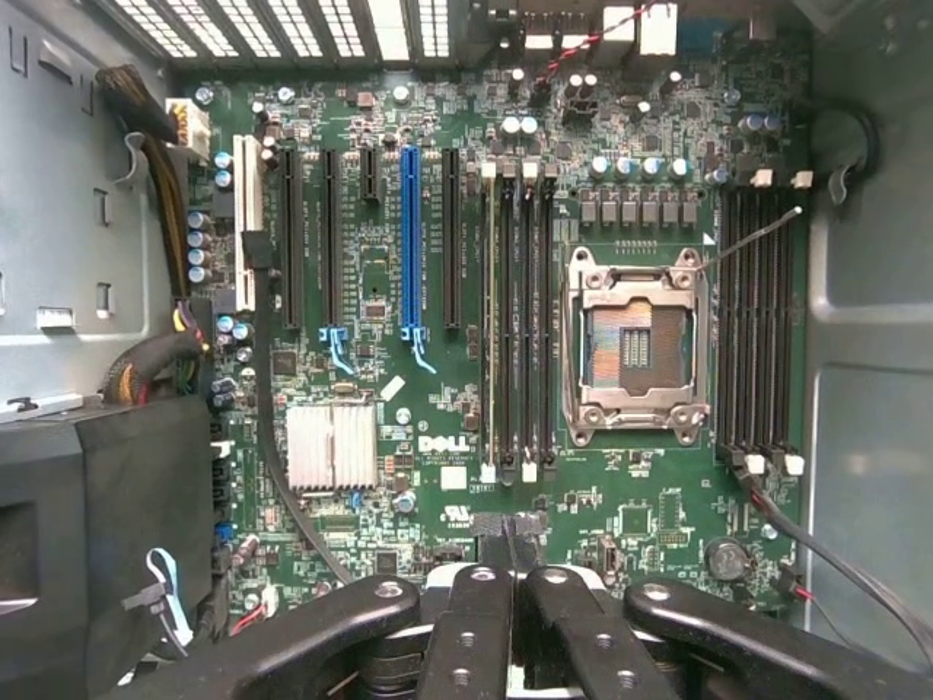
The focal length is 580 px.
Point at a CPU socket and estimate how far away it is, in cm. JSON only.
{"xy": [636, 321], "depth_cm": 29.7}
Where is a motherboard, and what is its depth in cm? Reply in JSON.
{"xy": [519, 343], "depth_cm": 29.7}
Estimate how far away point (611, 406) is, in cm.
29.6
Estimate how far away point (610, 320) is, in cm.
29.7
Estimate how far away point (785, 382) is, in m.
0.299
